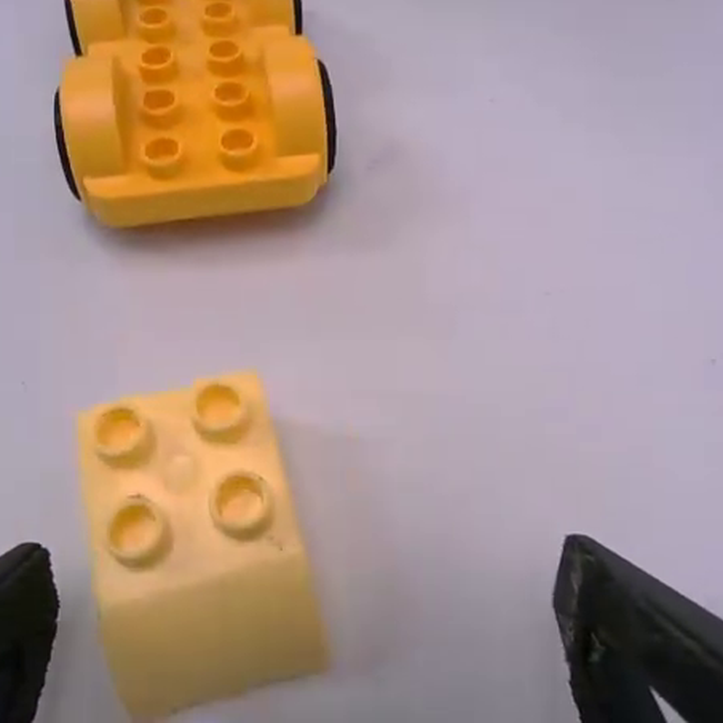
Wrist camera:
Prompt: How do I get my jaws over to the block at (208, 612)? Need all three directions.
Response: 0.014 m left / 0.001 m down / 0.006 m back

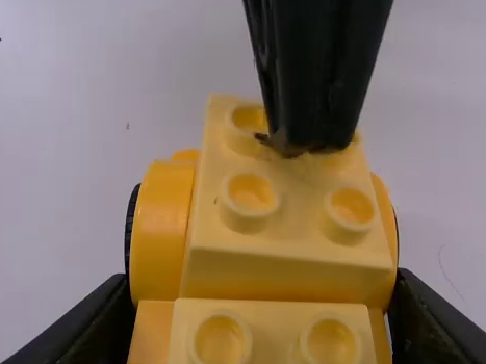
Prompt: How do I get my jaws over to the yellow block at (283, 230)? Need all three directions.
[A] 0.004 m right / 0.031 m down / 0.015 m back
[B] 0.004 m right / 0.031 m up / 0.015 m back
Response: [B]

